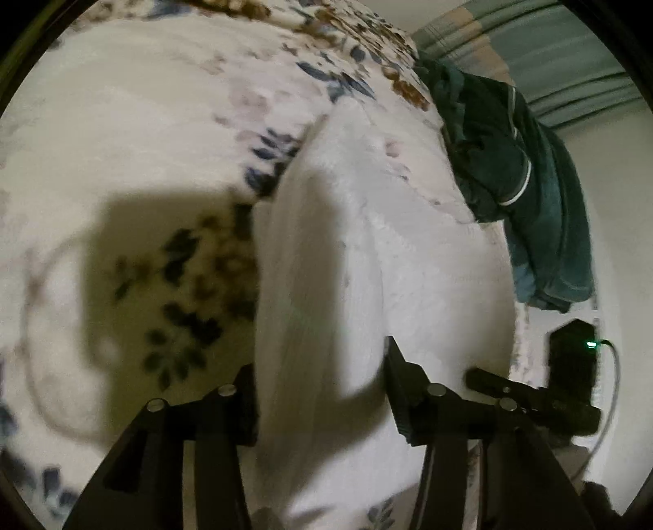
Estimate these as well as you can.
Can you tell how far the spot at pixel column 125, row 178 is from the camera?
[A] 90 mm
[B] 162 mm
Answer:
[A]
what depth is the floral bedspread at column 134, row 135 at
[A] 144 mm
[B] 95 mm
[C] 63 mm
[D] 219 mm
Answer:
[B]
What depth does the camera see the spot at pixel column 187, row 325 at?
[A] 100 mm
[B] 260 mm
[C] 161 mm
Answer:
[A]
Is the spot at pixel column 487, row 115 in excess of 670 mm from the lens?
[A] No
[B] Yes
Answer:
[A]
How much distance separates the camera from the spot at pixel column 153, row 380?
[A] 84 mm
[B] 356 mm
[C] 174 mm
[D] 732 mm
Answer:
[A]
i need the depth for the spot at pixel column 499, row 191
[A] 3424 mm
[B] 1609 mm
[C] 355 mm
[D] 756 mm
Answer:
[C]
